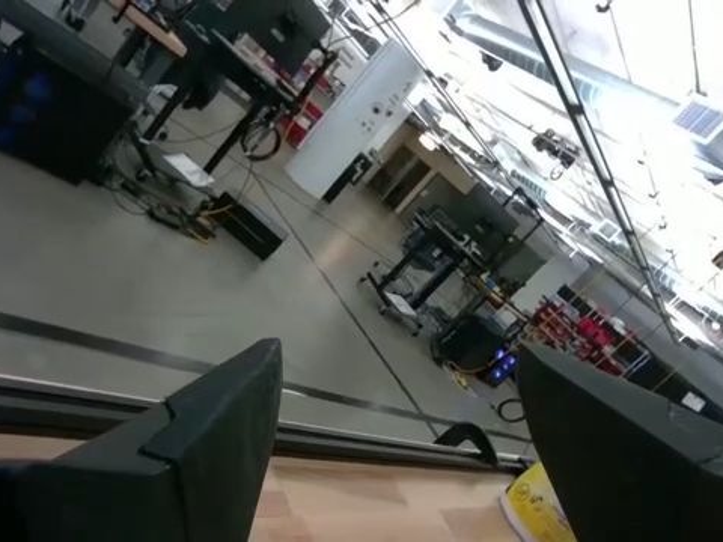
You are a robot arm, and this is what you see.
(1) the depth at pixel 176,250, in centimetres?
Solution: 210.7 centimetres or so.
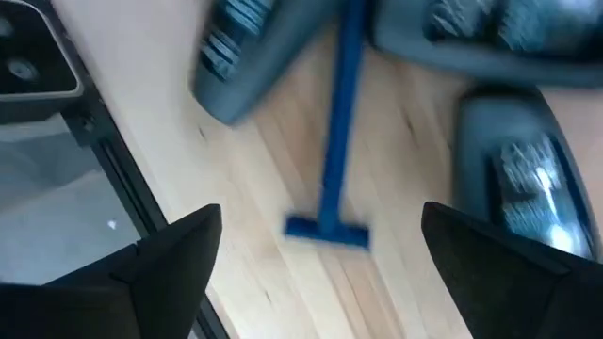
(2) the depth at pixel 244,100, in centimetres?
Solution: 11.6 centimetres or so.
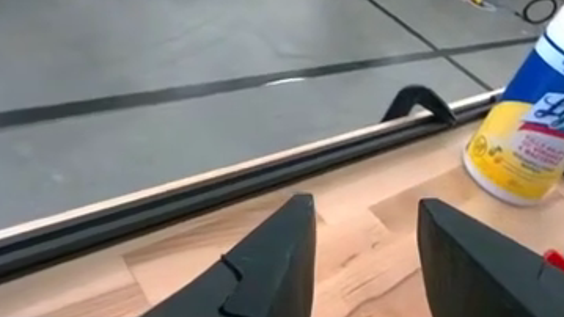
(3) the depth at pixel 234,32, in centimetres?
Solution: 222.4 centimetres or so.
